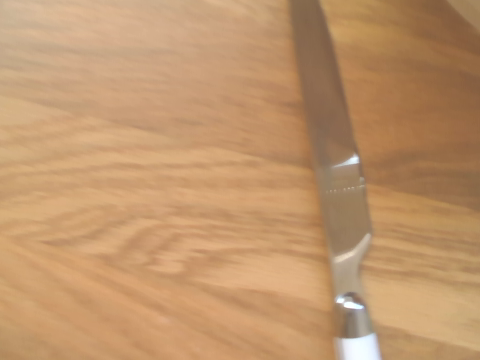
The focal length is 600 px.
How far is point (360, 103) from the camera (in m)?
0.227
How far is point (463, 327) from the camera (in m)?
0.225
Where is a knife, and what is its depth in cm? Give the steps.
Pixel: (334, 150)
Opposite edges: (317, 186), (363, 179)
Apparent size = √((363 − 317)² + (186 − 179)²) = 47 px
Physical size ≈ 1.7 cm
Distance = focal length × physical size / apparent size = 600 × 1.7 / 47 = 21.7 cm
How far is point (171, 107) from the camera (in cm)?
22.7
